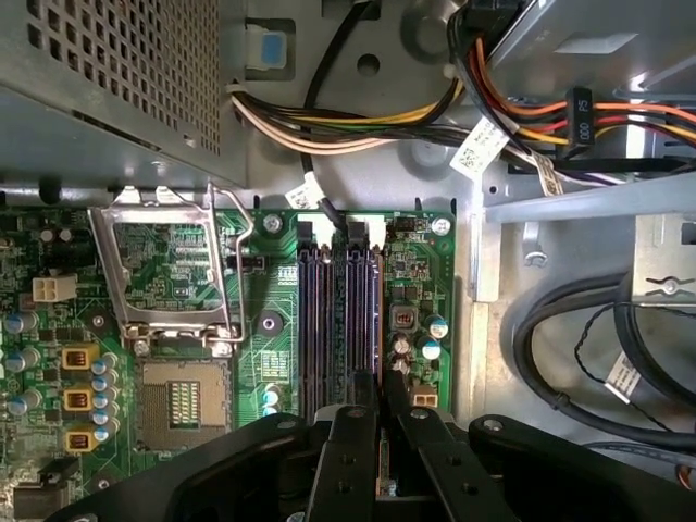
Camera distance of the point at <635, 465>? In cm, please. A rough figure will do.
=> approximately 20 centimeters
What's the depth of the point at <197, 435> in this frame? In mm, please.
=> approximately 190 millimeters
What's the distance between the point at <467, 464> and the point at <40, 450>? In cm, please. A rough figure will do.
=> approximately 20 centimeters
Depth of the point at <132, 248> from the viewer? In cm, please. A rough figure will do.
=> approximately 18 centimeters
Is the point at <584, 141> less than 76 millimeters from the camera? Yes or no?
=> no
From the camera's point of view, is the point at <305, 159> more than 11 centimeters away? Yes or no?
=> yes
